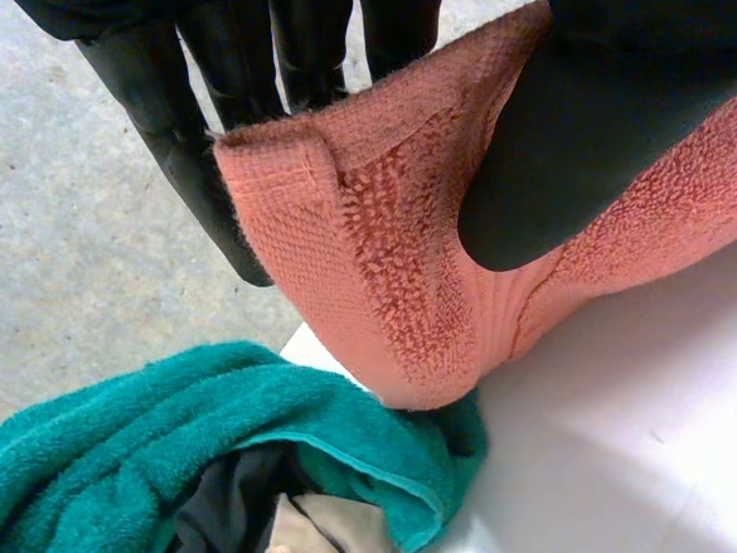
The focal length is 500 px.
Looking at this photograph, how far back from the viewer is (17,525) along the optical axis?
224mm

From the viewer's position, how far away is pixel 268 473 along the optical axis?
265mm

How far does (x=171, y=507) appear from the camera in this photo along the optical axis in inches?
9.77

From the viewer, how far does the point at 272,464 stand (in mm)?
268

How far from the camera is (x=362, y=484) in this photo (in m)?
0.278

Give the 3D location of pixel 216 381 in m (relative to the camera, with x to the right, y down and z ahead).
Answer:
(-0.091, 0.063, 0.297)

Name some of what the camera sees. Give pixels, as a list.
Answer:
- dark garment (229, 513)
- green towel (129, 470)
- orange towel (392, 267)
- beige garment (319, 552)

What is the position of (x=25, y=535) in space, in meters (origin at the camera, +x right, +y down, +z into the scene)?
(-0.153, 0.116, 0.221)

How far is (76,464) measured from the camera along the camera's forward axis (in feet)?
0.814

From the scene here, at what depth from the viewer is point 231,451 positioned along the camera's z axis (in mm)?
269

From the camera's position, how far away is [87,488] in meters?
0.243
